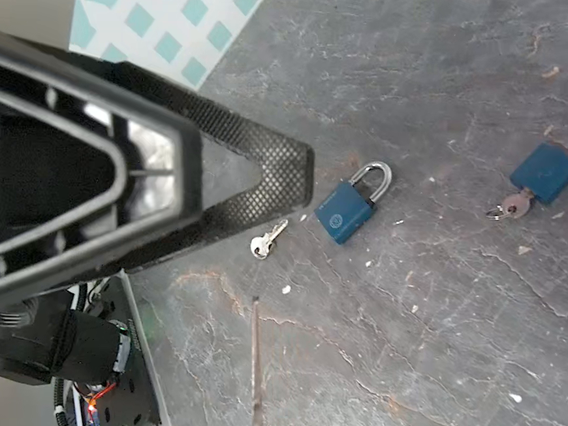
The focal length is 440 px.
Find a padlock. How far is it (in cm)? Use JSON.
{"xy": [343, 213], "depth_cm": 32.6}
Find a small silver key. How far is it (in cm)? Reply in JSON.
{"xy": [512, 208], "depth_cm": 25.6}
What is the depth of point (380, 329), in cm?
28.6
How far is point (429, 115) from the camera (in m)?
0.324
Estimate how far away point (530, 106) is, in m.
0.276
